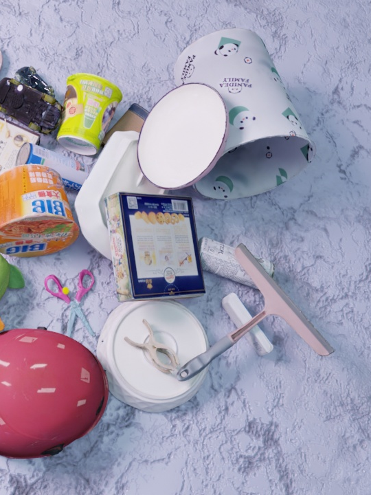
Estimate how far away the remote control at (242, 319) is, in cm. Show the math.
Edge pixels: (225, 295), (267, 353)
True span parallel to the image plane ≈ 12.9 cm
Apparent span = √((267 − 225)² + (353 − 295)²) = 72 px
Focal length ≈ 630 px
Distance from the camera = focal length × true span ÷ apparent span = 630 × 12.9 ÷ 72 = 112.9 cm
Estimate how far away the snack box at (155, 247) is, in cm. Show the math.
Edge pixels: (155, 194), (155, 299)
True span parallel to the image plane ≈ 18.1 cm
Apparent span = 299 − 194 = 105 px
Distance from the camera = focal length × true span ÷ apparent span = 630 × 18.1 ÷ 105 = 108.6 cm
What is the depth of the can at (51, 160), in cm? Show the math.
Edge pixels: (19, 150), (85, 179)
True span parallel to the image plane ≈ 13.0 cm
Apparent span = √((85 − 19)² + (179 − 150)²) = 72 px
Distance from the camera = focal length × true span ÷ apparent span = 630 × 13.0 ÷ 72 = 113.8 cm
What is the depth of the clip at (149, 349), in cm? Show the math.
Edge pixels: (142, 322), (178, 360)
True span parallel to the image plane ≈ 8.7 cm
Apparent span = √((178 − 142)² + (360 − 322)²) = 52 px
Distance from the camera = focal length × true span ÷ apparent span = 630 × 8.7 ÷ 52 = 105.4 cm
